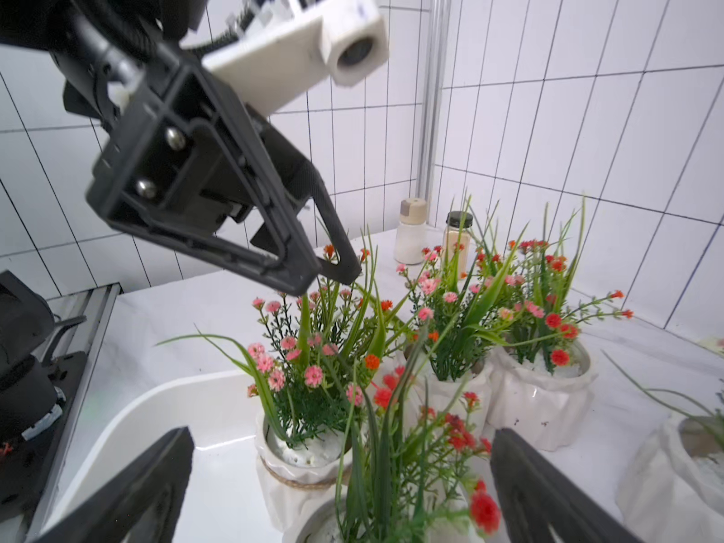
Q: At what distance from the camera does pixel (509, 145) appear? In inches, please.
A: About 24.1 in.
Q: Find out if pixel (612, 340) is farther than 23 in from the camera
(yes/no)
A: No.
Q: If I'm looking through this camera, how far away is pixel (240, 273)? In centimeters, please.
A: About 11.7 cm.
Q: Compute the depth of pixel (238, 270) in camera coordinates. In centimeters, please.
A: About 11.7 cm.
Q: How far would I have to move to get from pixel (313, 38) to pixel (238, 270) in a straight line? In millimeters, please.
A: About 111 mm.
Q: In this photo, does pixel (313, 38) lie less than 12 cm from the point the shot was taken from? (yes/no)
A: No.
